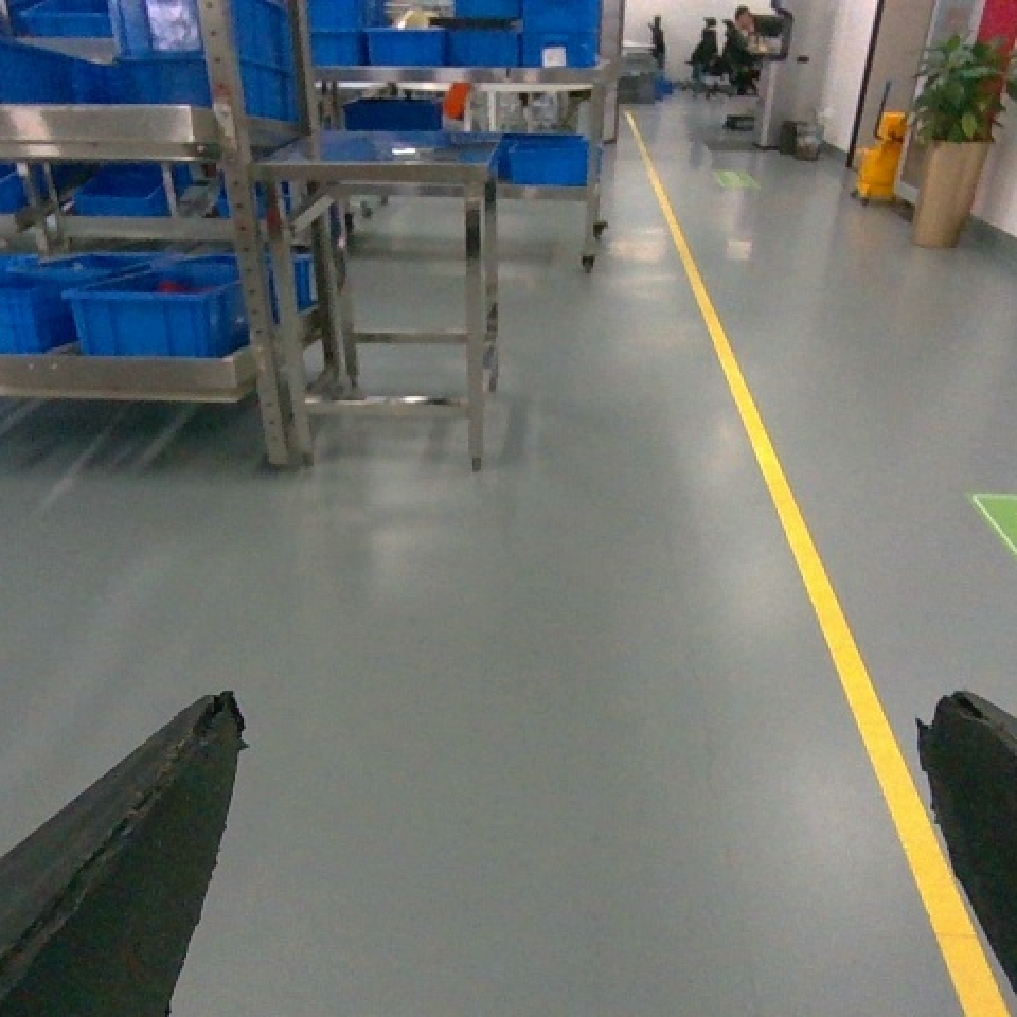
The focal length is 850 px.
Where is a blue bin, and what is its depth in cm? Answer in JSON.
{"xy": [179, 308], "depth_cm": 199.2}
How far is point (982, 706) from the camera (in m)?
0.096
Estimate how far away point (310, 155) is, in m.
2.036
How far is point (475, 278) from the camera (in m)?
2.040
